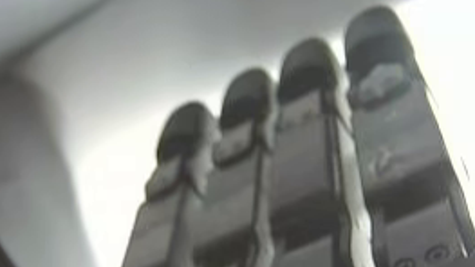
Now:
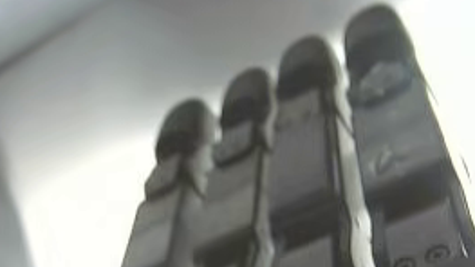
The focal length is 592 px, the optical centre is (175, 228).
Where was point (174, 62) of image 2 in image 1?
[232, 23]
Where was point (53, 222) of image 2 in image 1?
[104, 182]
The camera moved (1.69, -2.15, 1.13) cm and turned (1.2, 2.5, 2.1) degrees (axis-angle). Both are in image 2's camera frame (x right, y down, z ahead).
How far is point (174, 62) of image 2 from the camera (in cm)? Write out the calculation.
Same point in image 1: (232, 23)
Lens distortion: small
With the camera's turn undone = (232, 23) rotated by (-1.2, -2.5, -2.1) degrees = (198, 36)
Parallax in y = 36 - 62 = -26 px
Pixels from centre = 36 - 228 = -192 px
Depth = (focal length × move down - pixels from centre × move ahead) / parallax = (592 × (-2.15) - (-192) × 1.13) / (-26) = (-1272.8 - (-216.96)) / (-26) = -1055.84 / (-26) = 40.6 cm
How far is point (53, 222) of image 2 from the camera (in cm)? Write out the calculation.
Same point in image 1: (104, 182)
Lens distortion: small
With the camera's turn undone = (104, 182) rotated by (-1.2, -2.5, -2.1) degrees = (76, 197)
Parallax in y = 197 - 222 = -25 px
Pixels from centre = 197 - 228 = -31 px
Depth = (focal length × move down - pixels from centre × move ahead) / parallax = (592 × (-2.15) - (-31) × 1.13) / (-25) = (-1272.8 - (-35.03)) / (-25) = -1237.77 / (-25) = 49.5 cm
